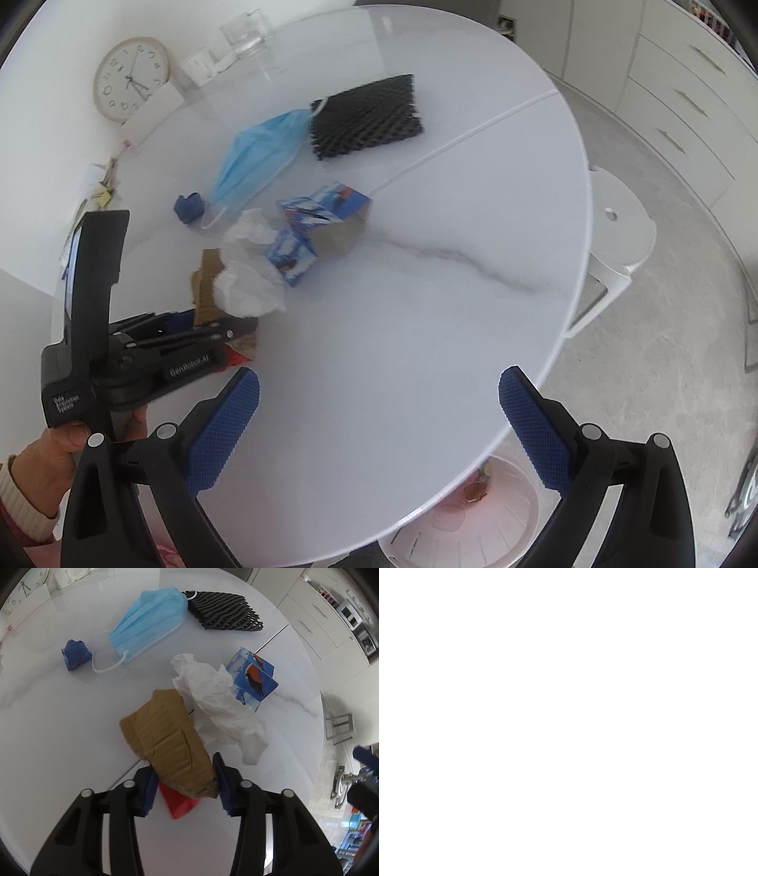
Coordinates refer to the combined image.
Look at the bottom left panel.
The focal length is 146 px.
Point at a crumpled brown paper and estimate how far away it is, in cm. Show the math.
Pixel: (165, 743)
Edge pixels: (148, 761), (200, 737)
Span in the image = √((200 - 148)² + (761 - 737)²) = 57 px
Actual span ≈ 3.5 cm
Distance = focal length · actual span / span in the image = 146 · 3.5 / 57 = 9.0 cm
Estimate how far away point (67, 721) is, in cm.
12.0
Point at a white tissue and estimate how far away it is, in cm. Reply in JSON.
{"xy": [218, 700], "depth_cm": 8.9}
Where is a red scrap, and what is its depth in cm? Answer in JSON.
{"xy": [179, 804], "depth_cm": 10.5}
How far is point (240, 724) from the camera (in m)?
0.085
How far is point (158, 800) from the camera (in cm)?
11.6
